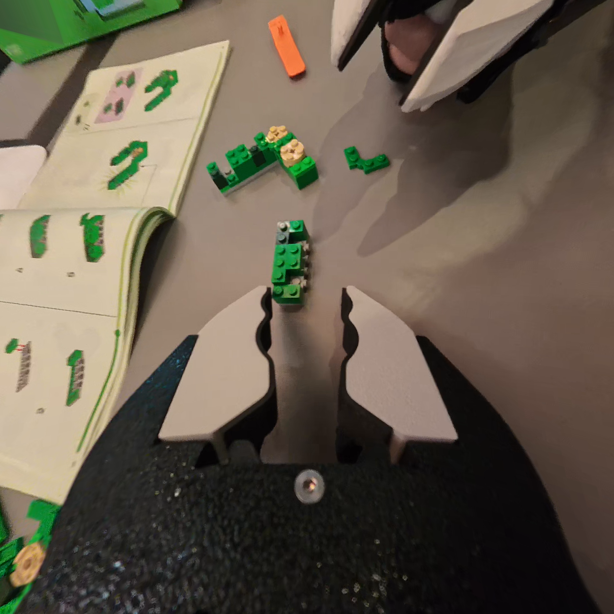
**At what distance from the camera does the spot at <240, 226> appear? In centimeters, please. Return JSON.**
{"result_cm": 18.3}

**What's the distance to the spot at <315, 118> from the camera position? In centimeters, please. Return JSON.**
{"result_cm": 19.9}

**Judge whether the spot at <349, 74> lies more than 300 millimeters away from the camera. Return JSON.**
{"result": false}

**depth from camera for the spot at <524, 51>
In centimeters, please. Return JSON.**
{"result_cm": 12.7}

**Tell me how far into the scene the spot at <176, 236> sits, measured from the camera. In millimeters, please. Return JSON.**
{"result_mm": 193}

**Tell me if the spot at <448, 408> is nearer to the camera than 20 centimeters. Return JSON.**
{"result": true}

